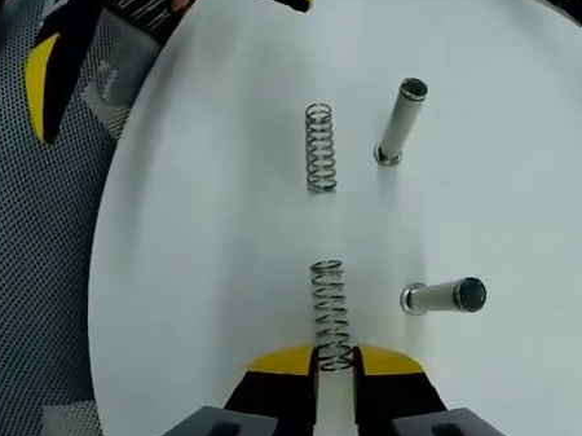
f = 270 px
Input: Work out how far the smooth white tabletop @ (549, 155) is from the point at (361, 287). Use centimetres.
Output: about 19.0 centimetres
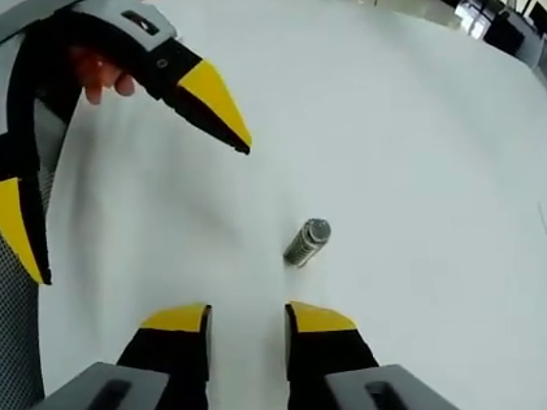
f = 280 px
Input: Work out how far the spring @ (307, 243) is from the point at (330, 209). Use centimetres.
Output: about 7.0 centimetres
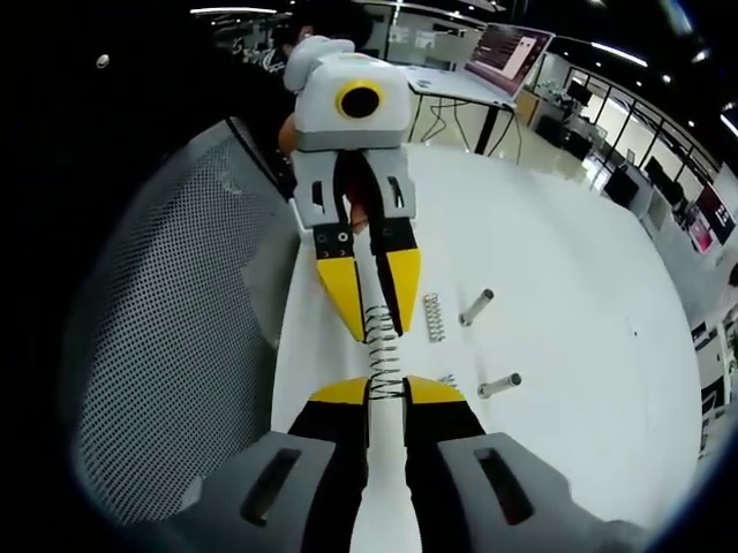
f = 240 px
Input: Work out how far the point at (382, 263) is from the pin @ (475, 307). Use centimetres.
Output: about 13.0 centimetres
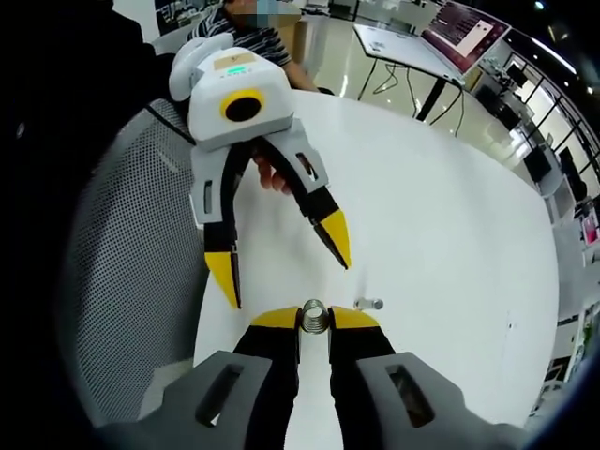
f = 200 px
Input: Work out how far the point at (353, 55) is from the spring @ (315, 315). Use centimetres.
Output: about 319.7 centimetres
